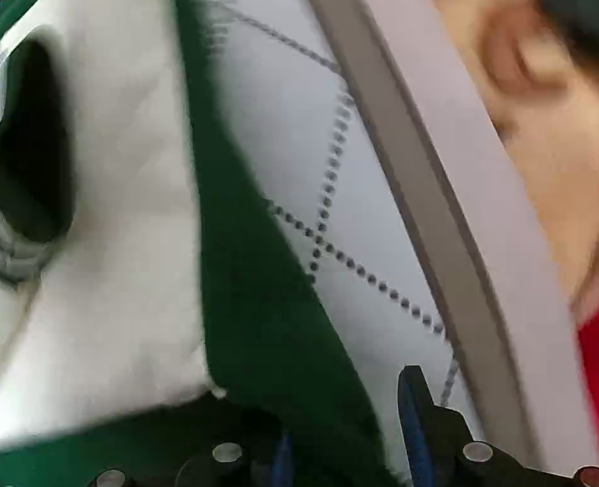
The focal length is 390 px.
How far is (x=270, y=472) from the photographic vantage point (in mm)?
69

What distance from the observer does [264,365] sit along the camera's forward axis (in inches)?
4.28

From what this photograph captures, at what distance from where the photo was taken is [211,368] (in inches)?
4.36

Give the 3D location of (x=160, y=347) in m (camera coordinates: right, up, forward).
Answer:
(-0.043, -0.031, 0.113)

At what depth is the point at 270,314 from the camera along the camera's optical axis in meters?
0.111

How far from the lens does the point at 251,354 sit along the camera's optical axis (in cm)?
11.0

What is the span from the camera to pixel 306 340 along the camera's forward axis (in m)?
0.109

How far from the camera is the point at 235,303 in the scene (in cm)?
11.3

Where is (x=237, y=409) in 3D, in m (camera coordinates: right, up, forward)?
(-0.019, -0.047, 0.107)

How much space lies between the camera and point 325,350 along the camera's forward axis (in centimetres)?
10.8

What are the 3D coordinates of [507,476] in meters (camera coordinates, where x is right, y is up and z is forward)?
(0.038, -0.043, 0.057)

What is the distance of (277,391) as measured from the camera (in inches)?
4.20
